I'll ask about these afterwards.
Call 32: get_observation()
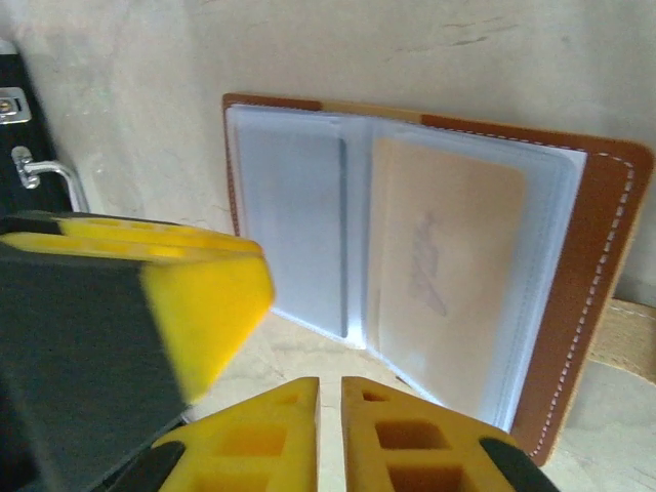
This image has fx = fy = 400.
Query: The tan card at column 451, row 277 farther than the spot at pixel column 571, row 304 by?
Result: Around 0.024 meters, I think.
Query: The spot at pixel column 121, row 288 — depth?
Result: 0.084 meters from the camera.
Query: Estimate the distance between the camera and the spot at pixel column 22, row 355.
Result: Roughly 0.079 meters from the viewpoint.
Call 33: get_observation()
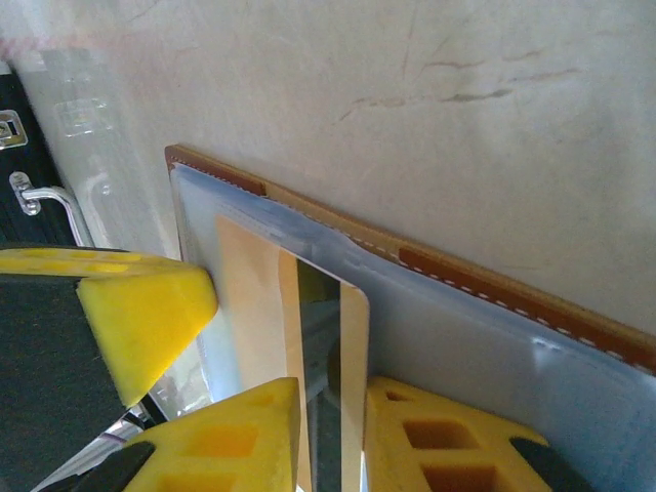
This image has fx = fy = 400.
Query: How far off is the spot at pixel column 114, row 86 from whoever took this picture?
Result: Looks like 0.162 meters.
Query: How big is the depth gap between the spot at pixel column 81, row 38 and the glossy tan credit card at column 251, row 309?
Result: 0.053 meters behind.
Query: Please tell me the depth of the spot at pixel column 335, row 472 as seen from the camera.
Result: Its depth is about 0.103 meters.
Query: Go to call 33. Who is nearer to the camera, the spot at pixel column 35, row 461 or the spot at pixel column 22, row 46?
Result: the spot at pixel column 35, row 461
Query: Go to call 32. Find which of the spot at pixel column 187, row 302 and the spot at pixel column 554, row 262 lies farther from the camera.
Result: My answer is the spot at pixel column 554, row 262.
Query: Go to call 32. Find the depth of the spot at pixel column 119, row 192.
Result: Approximately 0.306 meters.
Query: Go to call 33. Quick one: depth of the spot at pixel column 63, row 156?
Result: 0.304 meters from the camera.
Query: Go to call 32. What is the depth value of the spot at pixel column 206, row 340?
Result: Around 0.096 meters.
